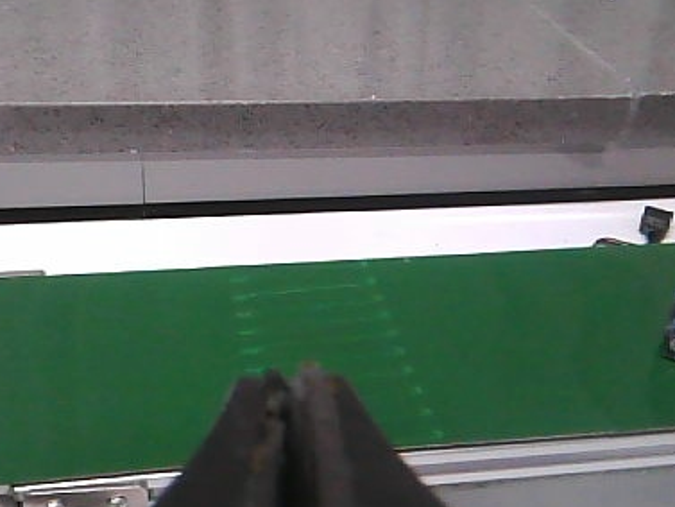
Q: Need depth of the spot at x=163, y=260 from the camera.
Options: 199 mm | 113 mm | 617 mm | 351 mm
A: 617 mm
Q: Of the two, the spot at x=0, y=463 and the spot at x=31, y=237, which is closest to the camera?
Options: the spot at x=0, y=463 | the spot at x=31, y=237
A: the spot at x=0, y=463
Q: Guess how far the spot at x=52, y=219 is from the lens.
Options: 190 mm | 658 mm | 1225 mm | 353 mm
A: 658 mm
